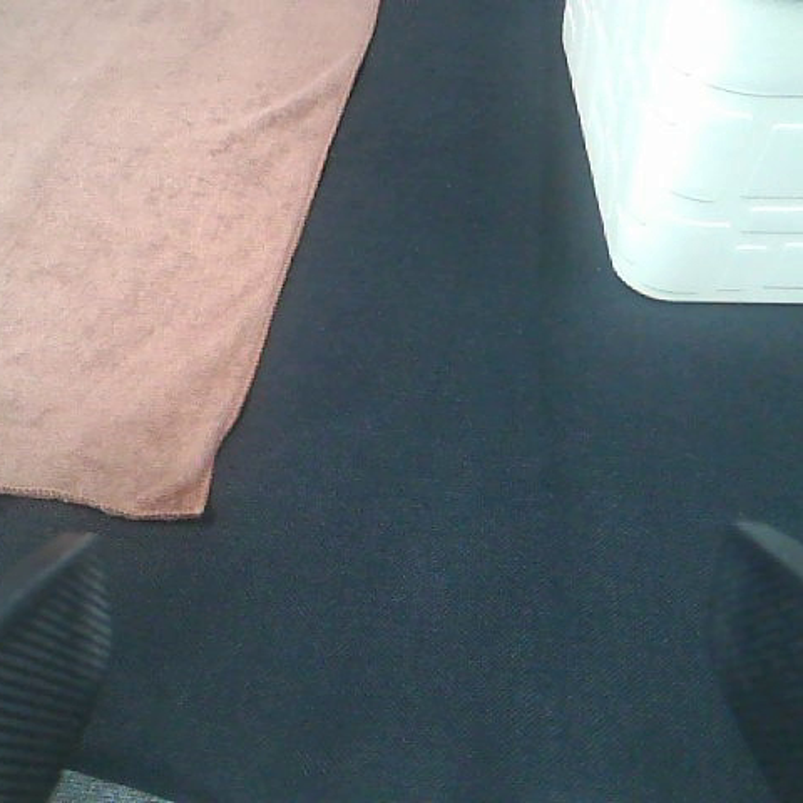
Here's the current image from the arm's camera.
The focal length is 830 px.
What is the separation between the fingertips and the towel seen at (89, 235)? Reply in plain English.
From the end effector fingertips to the towel seen at (89, 235) it is 44.3 cm.
